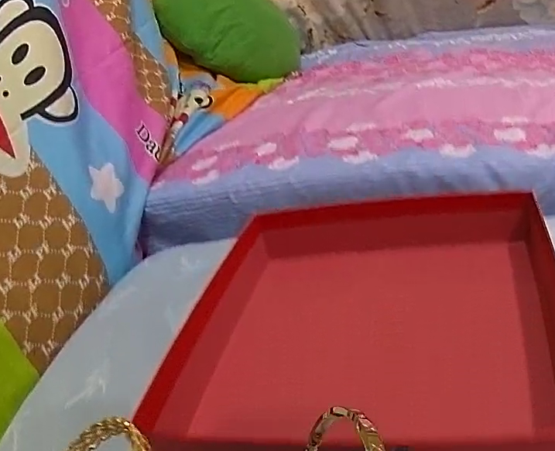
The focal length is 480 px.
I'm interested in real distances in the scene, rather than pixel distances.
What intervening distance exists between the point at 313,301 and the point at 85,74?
0.444m

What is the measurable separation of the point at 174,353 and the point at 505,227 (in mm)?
273

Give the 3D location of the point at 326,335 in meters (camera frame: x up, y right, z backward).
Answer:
(-0.078, 0.034, -0.335)

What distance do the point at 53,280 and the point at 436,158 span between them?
411mm

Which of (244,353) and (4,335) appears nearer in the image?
(244,353)

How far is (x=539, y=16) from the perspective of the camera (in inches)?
38.68

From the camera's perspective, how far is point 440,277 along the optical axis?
1.159 feet

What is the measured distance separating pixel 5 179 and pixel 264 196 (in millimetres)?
286

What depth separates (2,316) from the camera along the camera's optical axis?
0.403 metres

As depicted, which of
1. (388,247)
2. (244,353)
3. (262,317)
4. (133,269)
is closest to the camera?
(244,353)

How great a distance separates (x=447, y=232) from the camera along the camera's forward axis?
15.08 inches

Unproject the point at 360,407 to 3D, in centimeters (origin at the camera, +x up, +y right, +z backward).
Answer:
(-10.7, 4.8, -26.6)

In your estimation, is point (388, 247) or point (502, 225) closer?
point (502, 225)

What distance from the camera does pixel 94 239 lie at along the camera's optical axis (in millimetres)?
512

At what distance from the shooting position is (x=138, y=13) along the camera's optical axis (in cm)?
77.9

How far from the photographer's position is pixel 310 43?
1197 millimetres

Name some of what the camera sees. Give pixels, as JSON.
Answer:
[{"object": "thin gold bangle", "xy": [333, 414]}]

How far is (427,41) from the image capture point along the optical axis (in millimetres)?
1076
